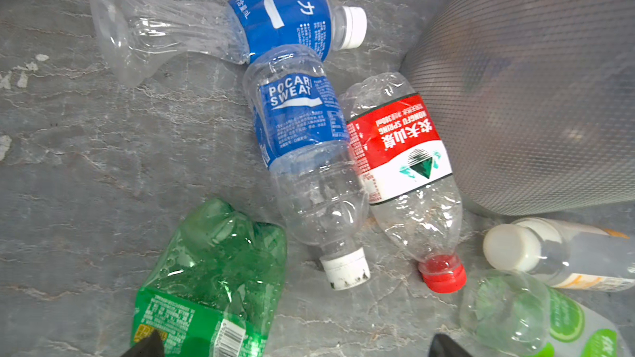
Which way, up or down in the image, would the Pocari Sweat bottle at 299,119 have to slide to end up at the squashed blue bottle at 273,20?
up
Which way, up or down in the image, would the red-labelled bottle at 398,144 have to slide to end up at the squashed blue bottle at 273,20?
up
What horizontal direction, left or right, takes the red-labelled bottle at 398,144 to the squashed blue bottle at 273,20 in this picture?
left
Which side of the red-labelled bottle at 398,144 is the Pocari Sweat bottle at 299,119 on in the image, left or right?
left
Imagine someone sliding the red-labelled bottle at 398,144 over to the crushed green bottle at 216,297. Right or left, in the image?
left
With respect to the picture, does the red-labelled bottle at 398,144 head down or up to reach the crushed green bottle at 216,297?
down
